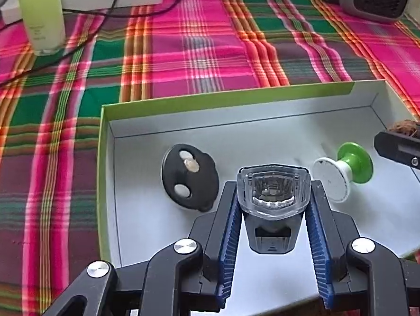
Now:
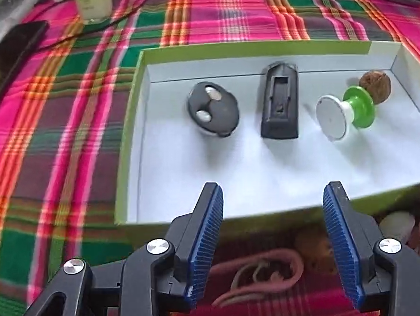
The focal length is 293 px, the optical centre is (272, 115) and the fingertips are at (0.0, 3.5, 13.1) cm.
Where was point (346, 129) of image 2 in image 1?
[347, 189]
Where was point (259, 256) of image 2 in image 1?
out of view
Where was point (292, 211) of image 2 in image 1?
[294, 305]
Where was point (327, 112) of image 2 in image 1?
[325, 174]
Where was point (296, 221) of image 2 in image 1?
[295, 305]
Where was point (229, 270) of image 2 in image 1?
out of view
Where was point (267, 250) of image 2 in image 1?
out of view
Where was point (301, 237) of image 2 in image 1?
out of view
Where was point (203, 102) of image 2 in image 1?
[178, 171]
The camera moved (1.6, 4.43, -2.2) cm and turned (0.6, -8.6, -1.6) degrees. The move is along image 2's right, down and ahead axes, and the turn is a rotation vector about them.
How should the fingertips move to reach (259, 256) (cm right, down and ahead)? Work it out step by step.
In image 1: out of view, so can't triangulate
Depth by eye ≈ 13.9 cm
Right of the camera ≈ -0.7 cm
Down from the camera ≈ 7.3 cm
Offset = (right, down, depth) − fingertips = (-0.7, 7.3, 13.9) − (0.0, 3.5, 13.1) = (-0.7, 3.8, 0.8) cm
If I closed now, would that point be between the fingertips? no
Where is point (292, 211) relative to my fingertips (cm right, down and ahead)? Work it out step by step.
In image 1: (294, 305)
Lens distortion: too large to triangulate
Depth by eye ≈ 13.7 cm
Right of the camera ≈ 1.0 cm
Down from the camera ≈ 4.7 cm
Offset = (right, down, depth) − fingertips = (1.0, 4.7, 13.7) − (0.0, 3.5, 13.1) = (1.0, 1.2, 0.6) cm
If I closed now, would that point be between the fingertips? maybe
